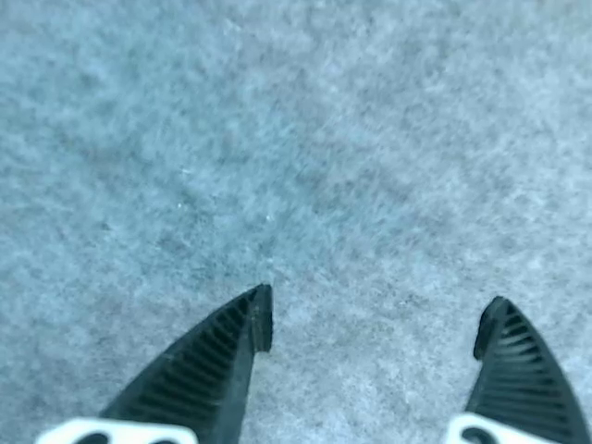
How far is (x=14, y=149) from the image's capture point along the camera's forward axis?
120mm

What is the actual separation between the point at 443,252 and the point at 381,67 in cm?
6.1

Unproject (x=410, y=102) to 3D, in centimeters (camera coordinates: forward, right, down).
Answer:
(12.9, 3.2, -3.7)

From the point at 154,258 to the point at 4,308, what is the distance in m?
0.05

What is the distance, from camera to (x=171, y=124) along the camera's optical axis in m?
0.12

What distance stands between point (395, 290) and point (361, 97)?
0.06m

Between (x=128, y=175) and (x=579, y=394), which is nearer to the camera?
(x=128, y=175)

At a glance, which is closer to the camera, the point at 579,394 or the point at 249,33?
the point at 249,33

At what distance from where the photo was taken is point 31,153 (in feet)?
0.40

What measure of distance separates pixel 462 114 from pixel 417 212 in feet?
0.11

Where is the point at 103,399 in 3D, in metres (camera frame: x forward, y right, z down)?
(0.129, -0.063, 0.055)

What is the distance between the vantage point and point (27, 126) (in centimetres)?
12.0

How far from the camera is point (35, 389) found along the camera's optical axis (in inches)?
5.00

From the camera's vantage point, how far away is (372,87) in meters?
0.13

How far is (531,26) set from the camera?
131mm

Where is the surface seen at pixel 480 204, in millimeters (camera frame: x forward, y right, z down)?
(133, 55, -6)

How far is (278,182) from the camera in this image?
128 mm

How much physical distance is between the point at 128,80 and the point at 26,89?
0.094ft

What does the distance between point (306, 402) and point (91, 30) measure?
12.9 centimetres

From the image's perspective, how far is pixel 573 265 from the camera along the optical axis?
138mm
